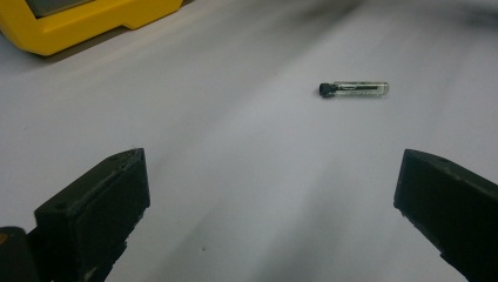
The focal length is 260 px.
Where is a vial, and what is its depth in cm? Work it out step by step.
Location: (341, 88)
Endpoints: (319, 89), (388, 88)
Size in the image = sqrt((388 - 319)^2 + (89 - 88)^2) = 69 px
True size ≈ 5.2 cm
Depth = focal length * true size / size in the image = 260 * 5.2 / 69 = 19.6 cm
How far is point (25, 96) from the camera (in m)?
0.162
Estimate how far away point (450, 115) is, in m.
0.190
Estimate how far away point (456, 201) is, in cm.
7.2
